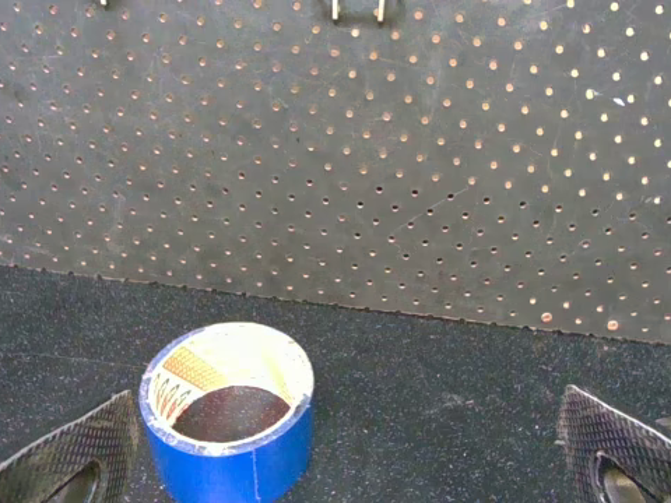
Q: which of pixel 277,463 and pixel 257,288 does the camera see from farther away
A: Pixel 257,288.
Q: which of pixel 330,270 and pixel 369,127 does the camera see from farther away
A: Pixel 330,270.
Q: which of pixel 445,327 and pixel 495,165 does the camera see from farther away
A: Pixel 445,327.
Q: Quick check: how far is pixel 515,173 from pixel 369,127? Give it in cm.
A: 10.6 cm.
Q: camera to pixel 515,173 distance pls
Give it in cm.
A: 31.5 cm.
